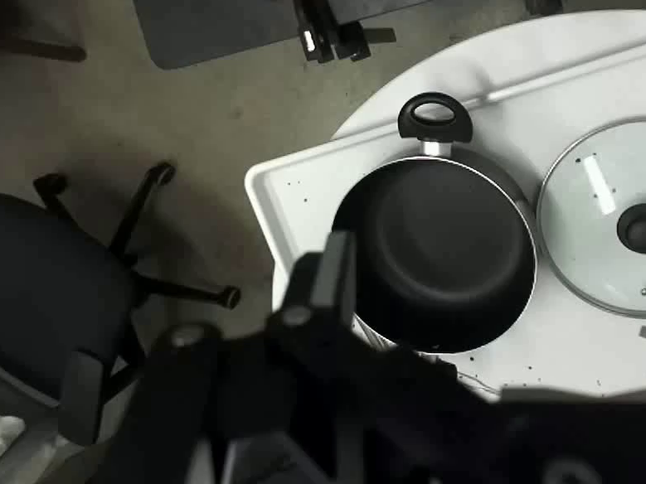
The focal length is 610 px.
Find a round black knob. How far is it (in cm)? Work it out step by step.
Position in the image: (644, 224)
Edge pixels: (645, 203), (645, 254)
Size in pixels = 254 - 203 = 51 px
Actual size ≈ 5.5 cm
Distance from the camera = focal length × actual size / size in pixels = 610 × 5.5 / 51 = 65.8 cm
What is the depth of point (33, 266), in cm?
151.2
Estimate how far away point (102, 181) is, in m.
2.034
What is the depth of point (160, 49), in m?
0.676
